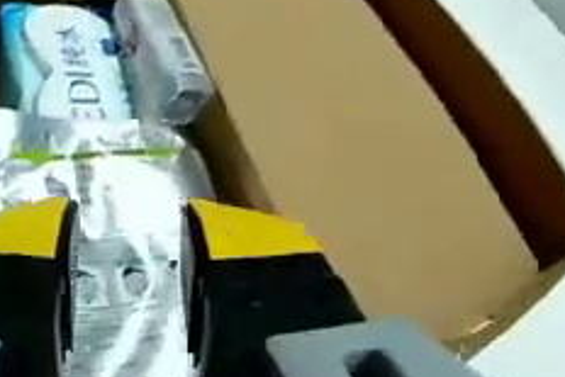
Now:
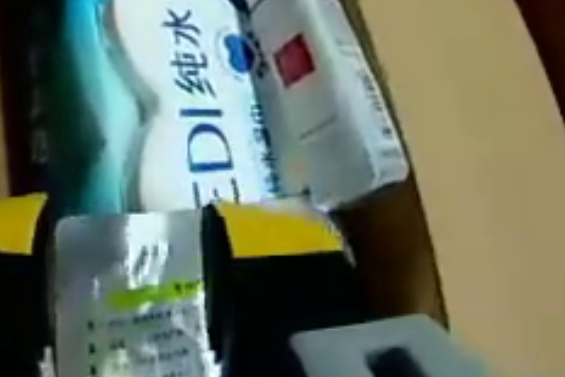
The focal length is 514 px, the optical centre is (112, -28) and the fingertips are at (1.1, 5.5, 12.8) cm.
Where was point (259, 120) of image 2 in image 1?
[124, 79]
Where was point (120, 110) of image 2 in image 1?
[31, 76]
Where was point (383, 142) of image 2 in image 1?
[183, 70]
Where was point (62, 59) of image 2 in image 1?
[2, 60]
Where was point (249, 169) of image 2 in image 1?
[114, 104]
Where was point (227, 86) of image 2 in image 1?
[99, 62]
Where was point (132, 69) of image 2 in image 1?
[38, 57]
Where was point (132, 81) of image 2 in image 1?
[38, 62]
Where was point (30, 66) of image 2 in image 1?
out of view
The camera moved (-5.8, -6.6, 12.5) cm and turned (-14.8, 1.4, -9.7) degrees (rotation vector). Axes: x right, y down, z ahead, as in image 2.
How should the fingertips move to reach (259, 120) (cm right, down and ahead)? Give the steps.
Same point in image 1: (124, 79)
Lens distortion: significant, but it mostly cancels in the depth
Corrected for the turn = (124, 79) rotated by (14.8, -1.4, 9.7) degrees = (105, -55)
Shift in y = -55 - 120 = -175 px
Pixels from centre = -55 - (-28) = -27 px
Depth = (focal length · move down - pixels from centre · move ahead) / shift = (514 · (-6.6) - (-27) · 12.5) / (-175) = (-3392.4 - (-337.5)) / (-175) = -3054.9 / (-175) = 17.5 cm
Right of the camera ≈ 5.3 cm
Down from the camera ≈ 5.3 cm
Offset = (right, down, depth) - fingertips = (5.3, 5.3, 17.5) - (1.1, 5.5, 12.8) = (4.2, -0.2, 4.7) cm
Between the fingers? no
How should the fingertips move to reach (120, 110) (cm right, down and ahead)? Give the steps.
Same point in image 1: (31, 76)
Lens distortion: small
Corrected for the turn = (31, 76) rotated by (14.8, -1.4, 9.7) degrees = (14, -73)
Shift in y = -73 - 110 = -183 px
Pixels from centre = -73 - (-28) = -45 px
Depth = (focal length · move down - pixels from centre · move ahead) / shift = (514 · (-6.6) - (-45) · 12.5) / (-183) = (-3392.4 - (-562.5)) / (-183) = -2829.9 / (-183) = 15.5 cm
Right of the camera = (x - centre x) · depth / focal length = (120 - 112) · 15.5 / 514 = 0.2 cm
Down from the camera = (y - centre y) · depth / focal length = (110 - (-28)) · 15.5 / 514 = 4.2 cm
Offset = (right, down, depth) - fingertips = (0.2, 4.2, 15.5) - (1.1, 5.5, 12.8) = (-0.9, -1.3, 2.7) cm
Between the fingers? no
